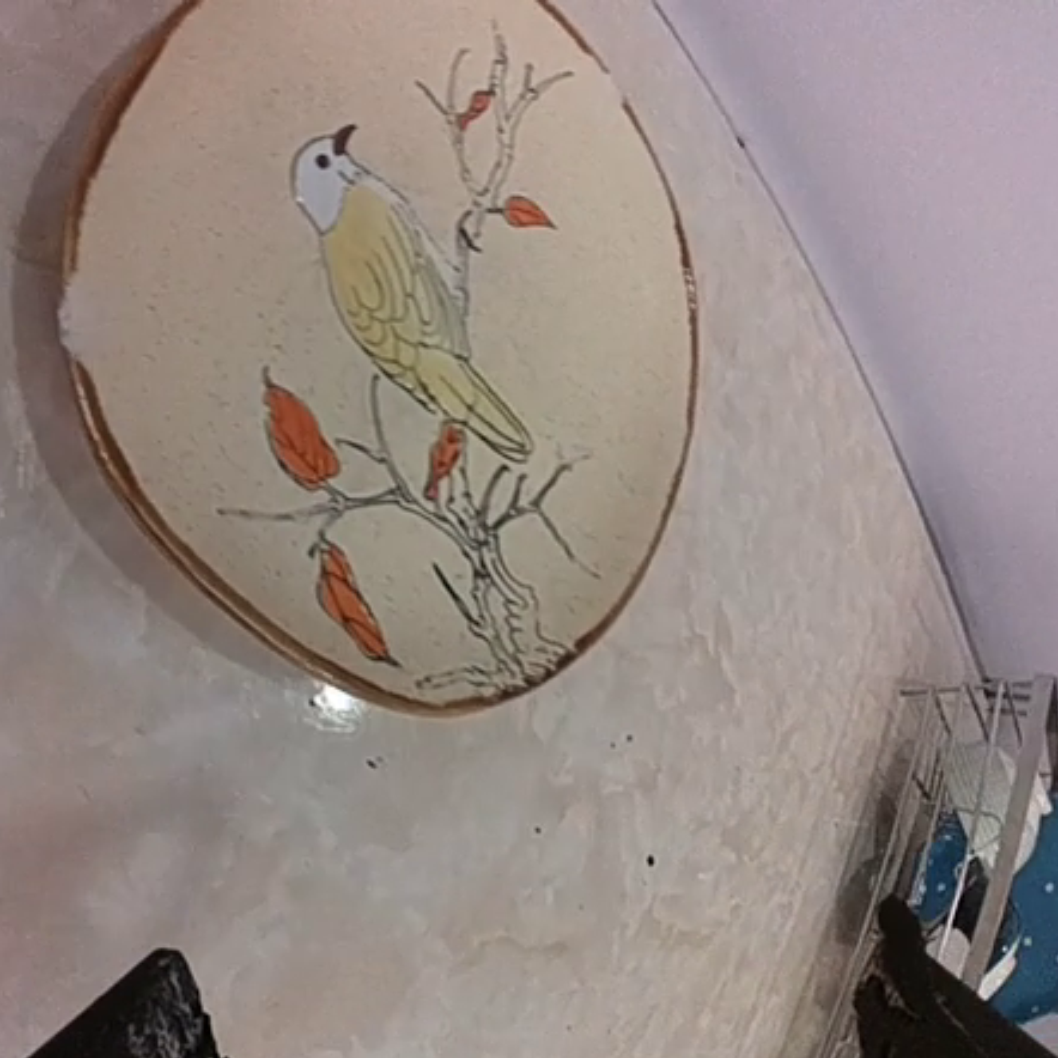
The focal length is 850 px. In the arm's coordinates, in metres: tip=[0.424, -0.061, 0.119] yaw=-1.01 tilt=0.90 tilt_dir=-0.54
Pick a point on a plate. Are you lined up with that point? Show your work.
Plate: at (379, 288)
Spot straight below the gripper: (142, 787)
Offset right in the picture ≈ 0.063 m
Offset up in the picture ≈ 0.112 m
Picture right, in the arm's axes = (cos(yaw), sin(yaw)) = (cos(-1.01), sin(-1.01)) = (0.532, -0.847)
Picture up, in the arm's axes = (-sin(yaw), cos(yaw)) = (0.847, 0.532)
Move = offset right × picture right + offset up × picture up = 0.063 × (0.532, -0.847) + 0.112 × (0.847, 0.532) = (0.128, 0.006) m
Goal = tip + move = (0.424, -0.061) + (0.128, 0.006) = (0.552, -0.055) m
Distance to move = √(0.128² + 0.006²) = 0.128 m
Lined up (within 0.02 m)? 0.128 ≥ 0.02, so no
